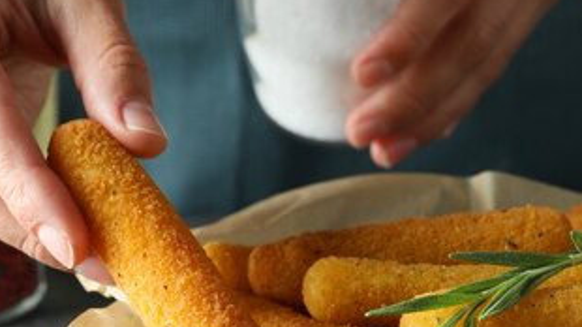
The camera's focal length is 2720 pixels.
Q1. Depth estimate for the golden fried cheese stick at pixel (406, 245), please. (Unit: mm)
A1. 725 millimeters

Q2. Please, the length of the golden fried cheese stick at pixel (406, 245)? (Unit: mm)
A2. 86 millimeters

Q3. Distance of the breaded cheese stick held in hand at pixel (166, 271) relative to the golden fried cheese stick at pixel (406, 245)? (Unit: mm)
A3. 85 millimeters

